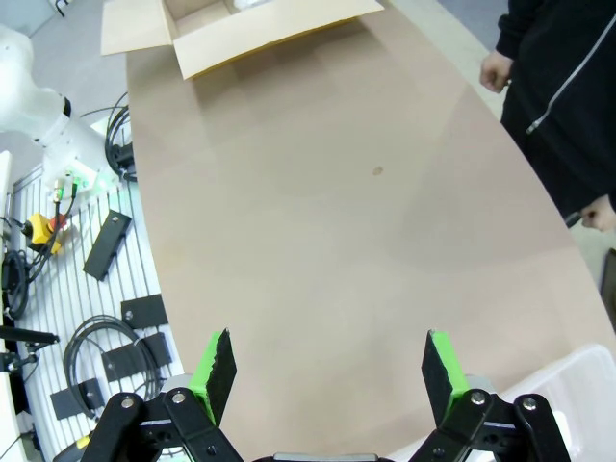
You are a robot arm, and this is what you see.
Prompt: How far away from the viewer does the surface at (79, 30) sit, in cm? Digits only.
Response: 225.6

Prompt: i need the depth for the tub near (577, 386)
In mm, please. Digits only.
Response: 349

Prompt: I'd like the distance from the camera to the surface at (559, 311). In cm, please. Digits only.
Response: 39.6

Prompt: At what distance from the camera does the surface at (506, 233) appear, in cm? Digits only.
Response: 44.3

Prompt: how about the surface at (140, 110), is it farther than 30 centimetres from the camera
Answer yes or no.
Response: Yes

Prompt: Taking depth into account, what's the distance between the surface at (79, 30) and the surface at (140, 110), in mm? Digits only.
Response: 2919

